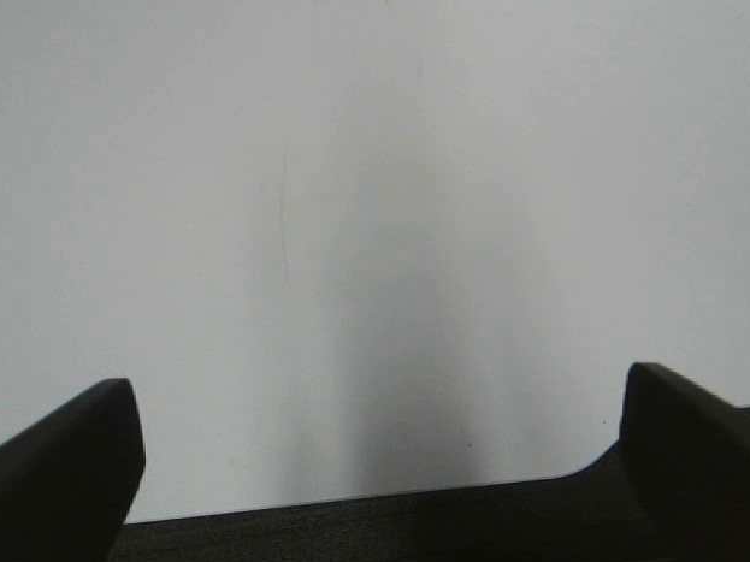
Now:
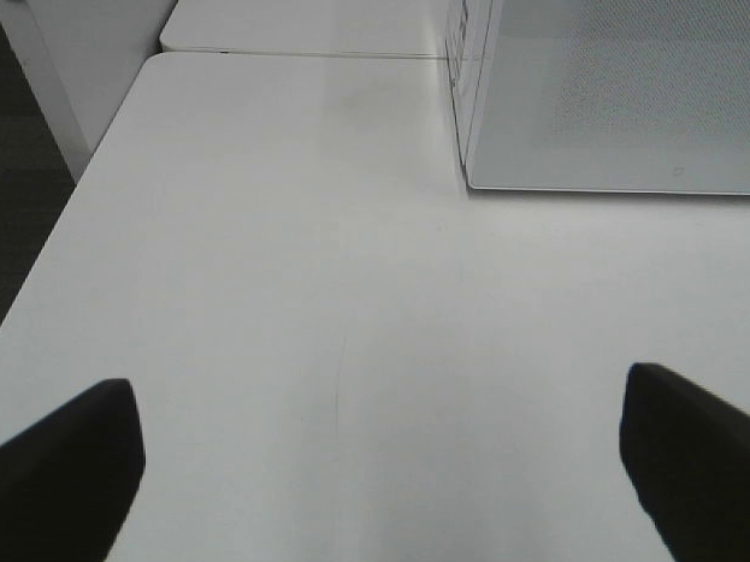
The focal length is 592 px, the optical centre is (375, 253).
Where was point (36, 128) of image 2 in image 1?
out of view
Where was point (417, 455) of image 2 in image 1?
[386, 306]
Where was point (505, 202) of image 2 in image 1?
out of view
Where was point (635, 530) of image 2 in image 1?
[621, 357]
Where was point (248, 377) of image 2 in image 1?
[181, 236]
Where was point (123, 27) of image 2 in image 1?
out of view
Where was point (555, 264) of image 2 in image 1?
[539, 46]
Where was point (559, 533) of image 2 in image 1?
[541, 371]
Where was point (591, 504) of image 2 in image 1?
[576, 336]
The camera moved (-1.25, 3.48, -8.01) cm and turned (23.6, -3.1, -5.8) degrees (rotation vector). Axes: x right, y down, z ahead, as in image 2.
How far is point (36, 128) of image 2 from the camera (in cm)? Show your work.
Same point in image 1: out of view, so can't triangulate
Estimated depth ~ 172.2 cm
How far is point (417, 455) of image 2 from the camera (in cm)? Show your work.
Same point in image 1: (386, 306)
Lens distortion: small
With the camera's turn undone = (386, 306) rotated by (-23.6, 3.1, 5.8) degrees = (402, 580)
Disparity in y = 580 - 455 = 125 px
Pixels from centre = 580 - 253 = 327 px
Depth = (focal length * move down - pixels from centre * move ahead) / disparity = (592 * 3.48 - 327 * (-8.01)) / 125 = (2060.16 - (-2619.27)) / 125 = 4679.43 / 125 = 37.4 cm
